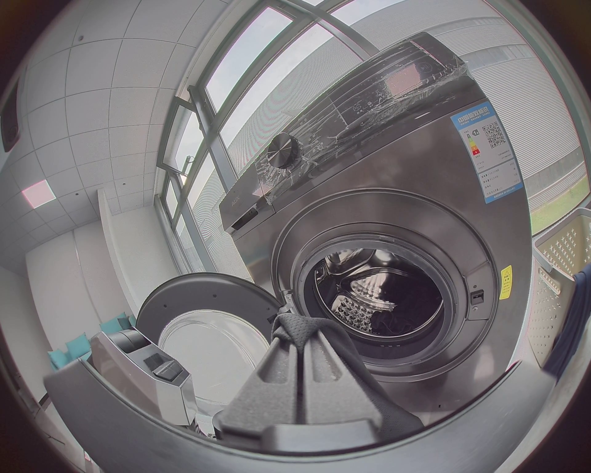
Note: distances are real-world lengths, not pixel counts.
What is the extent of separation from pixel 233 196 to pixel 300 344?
37.5cm

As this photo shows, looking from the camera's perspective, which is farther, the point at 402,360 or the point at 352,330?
the point at 352,330

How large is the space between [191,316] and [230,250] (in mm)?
1747

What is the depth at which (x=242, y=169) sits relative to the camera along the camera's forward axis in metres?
1.439

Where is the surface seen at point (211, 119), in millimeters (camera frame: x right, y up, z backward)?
(-961, 1310, -1423)

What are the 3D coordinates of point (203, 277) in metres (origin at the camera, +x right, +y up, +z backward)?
(-0.214, -0.095, -0.328)

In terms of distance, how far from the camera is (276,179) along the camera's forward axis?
0.886 ft

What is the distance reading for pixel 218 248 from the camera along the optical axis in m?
2.161

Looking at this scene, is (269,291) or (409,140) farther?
(269,291)

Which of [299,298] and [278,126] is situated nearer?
[299,298]

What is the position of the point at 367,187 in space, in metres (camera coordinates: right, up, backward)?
(0.095, 0.065, -0.200)

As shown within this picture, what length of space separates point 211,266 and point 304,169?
2640mm

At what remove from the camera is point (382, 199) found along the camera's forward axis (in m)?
0.197

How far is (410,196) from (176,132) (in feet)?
9.499

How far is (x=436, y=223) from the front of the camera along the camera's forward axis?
165mm

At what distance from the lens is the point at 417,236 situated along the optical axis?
18.7 cm

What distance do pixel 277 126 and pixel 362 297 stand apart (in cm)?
128.8

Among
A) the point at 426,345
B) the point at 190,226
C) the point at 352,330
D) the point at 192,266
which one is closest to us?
the point at 426,345

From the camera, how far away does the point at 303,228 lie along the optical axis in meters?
0.292

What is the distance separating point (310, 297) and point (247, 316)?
156 mm

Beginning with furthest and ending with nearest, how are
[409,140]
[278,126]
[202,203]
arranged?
[202,203] > [278,126] > [409,140]

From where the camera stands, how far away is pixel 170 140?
180.8 centimetres

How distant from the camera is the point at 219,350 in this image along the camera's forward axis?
0.281 meters
